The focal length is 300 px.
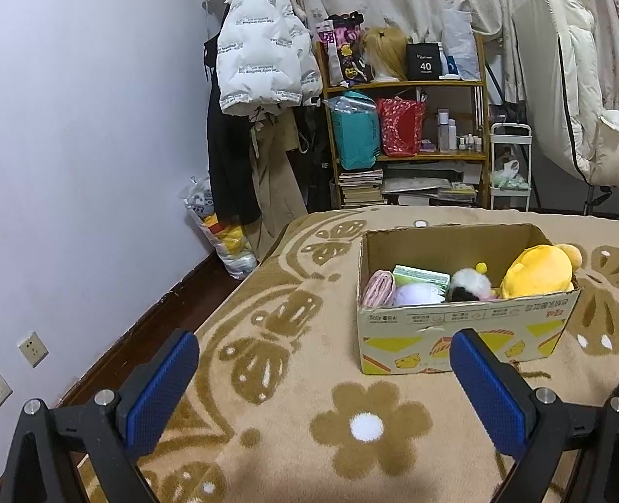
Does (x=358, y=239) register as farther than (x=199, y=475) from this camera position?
Yes

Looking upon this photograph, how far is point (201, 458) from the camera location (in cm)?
25.3

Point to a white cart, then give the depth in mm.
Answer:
(511,165), 1081 mm

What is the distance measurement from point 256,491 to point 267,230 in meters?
1.199

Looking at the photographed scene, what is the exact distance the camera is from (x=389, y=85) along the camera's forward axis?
109.8 centimetres

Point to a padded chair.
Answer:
[594,121]

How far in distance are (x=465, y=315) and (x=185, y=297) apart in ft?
4.145

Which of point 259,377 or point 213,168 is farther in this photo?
point 213,168

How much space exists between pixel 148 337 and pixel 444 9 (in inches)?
72.26

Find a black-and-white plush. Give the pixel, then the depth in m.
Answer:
(469, 285), 0.350 m

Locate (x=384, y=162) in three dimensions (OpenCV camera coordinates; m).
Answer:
(0.333, -0.400, 1.291)

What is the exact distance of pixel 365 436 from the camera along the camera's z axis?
0.253 m

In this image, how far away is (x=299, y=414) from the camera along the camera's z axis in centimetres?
28.8

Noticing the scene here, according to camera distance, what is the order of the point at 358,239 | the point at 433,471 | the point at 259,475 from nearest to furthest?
the point at 433,471 → the point at 259,475 → the point at 358,239

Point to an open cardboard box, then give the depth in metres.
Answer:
(417,333), 0.275 metres

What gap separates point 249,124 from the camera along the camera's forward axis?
1.122m

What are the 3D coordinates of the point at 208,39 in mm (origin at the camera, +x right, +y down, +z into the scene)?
(-538, -1081, 1217)

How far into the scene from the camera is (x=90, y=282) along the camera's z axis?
857mm

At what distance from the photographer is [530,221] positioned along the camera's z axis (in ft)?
1.878

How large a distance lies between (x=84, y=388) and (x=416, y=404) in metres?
1.092

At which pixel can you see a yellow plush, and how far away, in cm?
[538,270], 25.2 cm

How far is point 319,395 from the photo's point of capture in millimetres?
309

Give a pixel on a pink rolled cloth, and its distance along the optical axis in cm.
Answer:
(378, 288), 27.5 cm
